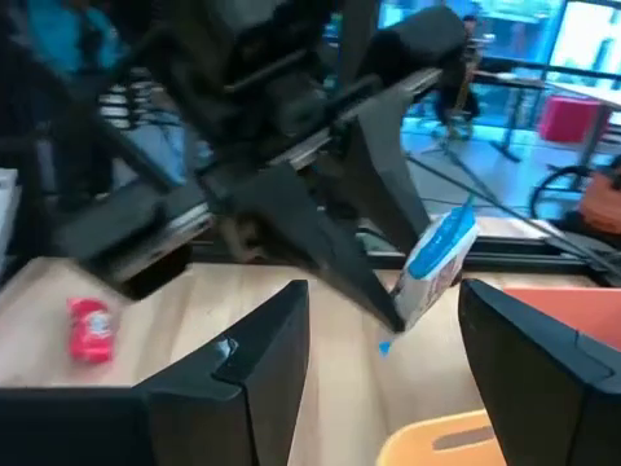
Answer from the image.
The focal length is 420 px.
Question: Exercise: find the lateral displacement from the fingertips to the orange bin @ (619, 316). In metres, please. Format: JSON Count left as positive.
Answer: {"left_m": -0.262}

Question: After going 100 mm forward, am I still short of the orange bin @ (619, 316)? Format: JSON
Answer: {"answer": true}

